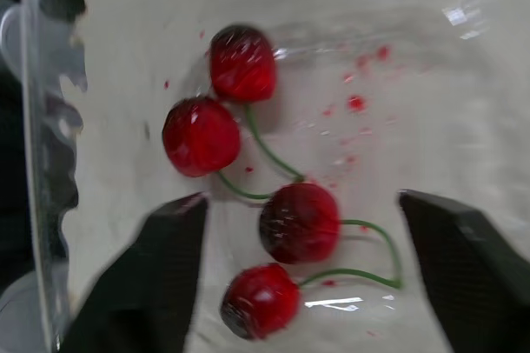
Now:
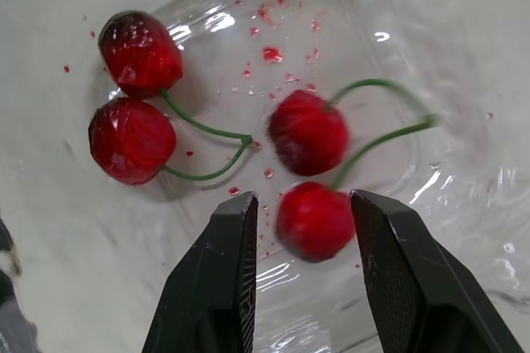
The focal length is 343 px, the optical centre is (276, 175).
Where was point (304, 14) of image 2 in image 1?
[400, 76]
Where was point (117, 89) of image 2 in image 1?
[208, 89]
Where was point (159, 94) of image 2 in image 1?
[242, 105]
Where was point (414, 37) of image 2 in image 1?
[500, 133]
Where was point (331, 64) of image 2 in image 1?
[409, 132]
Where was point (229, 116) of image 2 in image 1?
[297, 148]
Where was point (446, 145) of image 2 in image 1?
hidden
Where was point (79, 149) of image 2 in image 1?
[154, 131]
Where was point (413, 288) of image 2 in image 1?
on the gripper
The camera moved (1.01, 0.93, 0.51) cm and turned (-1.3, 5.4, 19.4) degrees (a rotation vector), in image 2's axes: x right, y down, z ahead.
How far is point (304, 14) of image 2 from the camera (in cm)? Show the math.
In image 1: (400, 76)
Lens distortion: small
Without the rotation = (400, 76) rotated by (1.3, -5.4, -19.4) degrees = (326, 40)
Disparity in y = 40 - 14 = 26 px
Pixels from centre = 40 - 175 = -135 px
Depth = (focal length * move down - pixels from centre * move ahead) / disparity = (343 * 0.93 - (-135) * 0.51) / 26 = (318.99 - (-68.85)) / 26 = 387.84 / 26 = 14.9 cm
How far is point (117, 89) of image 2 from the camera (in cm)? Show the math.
In image 1: (208, 89)
Lens distortion: small
Without the rotation = (208, 89) rotated by (1.3, -5.4, -19.4) degrees = (147, 112)
Disparity in x = 147 - 117 = 30 px
Pixels from centre = 147 - 276 = -129 px
Depth = (focal length * move right - pixels from centre * move ahead) / disparity = (343 * 1.01 - (-129) * 0.51) / 30 = (346.43 - (-65.79)) / 30 = 412.22 / 30 = 13.7 cm
